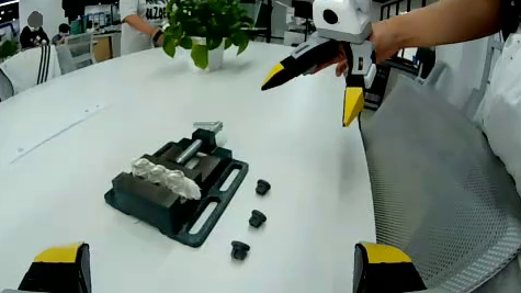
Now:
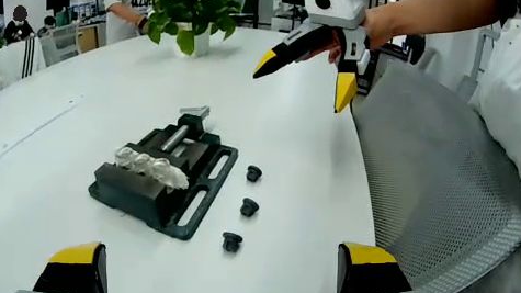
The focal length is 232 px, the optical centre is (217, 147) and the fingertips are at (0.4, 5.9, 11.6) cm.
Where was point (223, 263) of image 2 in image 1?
[232, 270]
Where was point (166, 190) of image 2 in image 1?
[179, 200]
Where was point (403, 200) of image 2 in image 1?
[406, 213]
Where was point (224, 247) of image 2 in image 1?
[232, 255]
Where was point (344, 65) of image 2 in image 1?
[352, 79]
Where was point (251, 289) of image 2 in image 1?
out of view
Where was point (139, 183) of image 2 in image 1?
[154, 193]
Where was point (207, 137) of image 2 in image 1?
[220, 151]
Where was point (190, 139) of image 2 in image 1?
[203, 153]
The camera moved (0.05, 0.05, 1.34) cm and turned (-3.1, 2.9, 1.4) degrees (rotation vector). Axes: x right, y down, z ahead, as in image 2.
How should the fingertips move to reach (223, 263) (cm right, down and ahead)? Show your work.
In image 1: (232, 270)
Lens distortion: too large to triangulate
Depth ≈ 19.1 cm
Right of the camera ≈ 0.6 cm
Down from the camera ≈ 10.5 cm
From the fingertips = (right, down, depth) − fingertips = (0.6, 10.5, 19.1) − (0.4, 5.9, 11.6) = (0.2, 4.6, 7.5) cm
Between the fingers? no
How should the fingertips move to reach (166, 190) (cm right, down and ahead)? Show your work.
In image 1: (179, 200)
Lens distortion: small
With the camera's turn undone = (179, 200) rotated by (3.1, -2.9, -1.4) degrees = (168, 188)
Disparity in x = 168 − 166 = 2 px, too small to triangulate
Depth ≈ 21.0 cm
Right of the camera = (x − centre x) × depth ÷ focal length = (166 − 217) × 21.0 ÷ 232 = -4.6 cm
Down from the camera = (y − centre y) × depth ÷ focal length = (190 − 147) × 21.0 ÷ 232 = 3.9 cm
From the fingertips = (right, down, depth) − fingertips = (-4.6, 3.9, 21.0) − (0.4, 5.9, 11.6) = (-5.0, -2.0, 9.4) cm
Between the fingers? no
